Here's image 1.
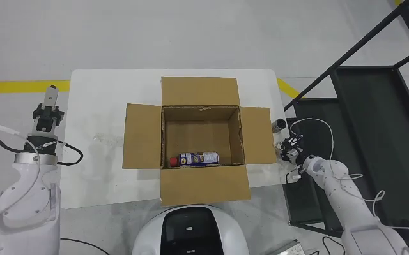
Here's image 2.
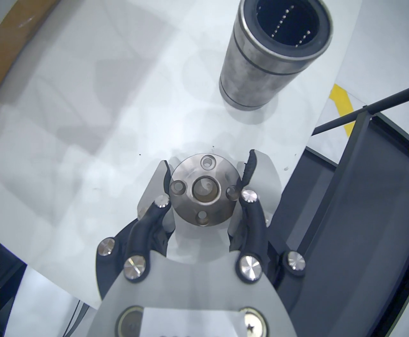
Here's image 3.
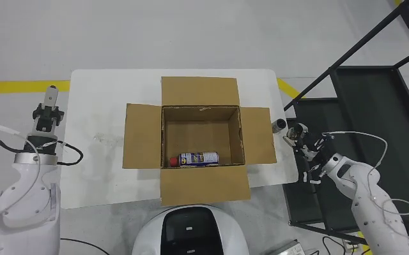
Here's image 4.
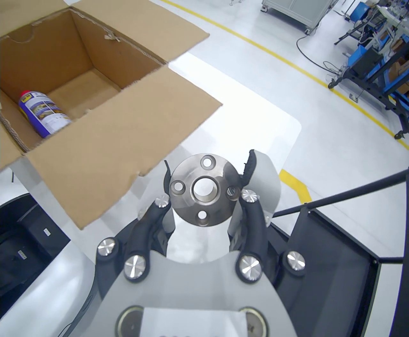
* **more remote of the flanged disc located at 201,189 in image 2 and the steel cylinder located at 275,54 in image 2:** the flanged disc
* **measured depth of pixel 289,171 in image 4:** 1.144 m
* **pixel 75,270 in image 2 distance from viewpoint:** 0.138 m
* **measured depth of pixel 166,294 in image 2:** 0.051 m
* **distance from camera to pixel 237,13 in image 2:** 0.074 m
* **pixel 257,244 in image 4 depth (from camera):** 0.065 m
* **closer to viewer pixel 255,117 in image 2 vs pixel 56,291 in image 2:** pixel 255,117 in image 2
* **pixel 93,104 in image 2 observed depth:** 0.140 m
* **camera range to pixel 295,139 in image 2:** 0.139 m
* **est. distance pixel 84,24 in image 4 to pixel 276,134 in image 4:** 0.536 m
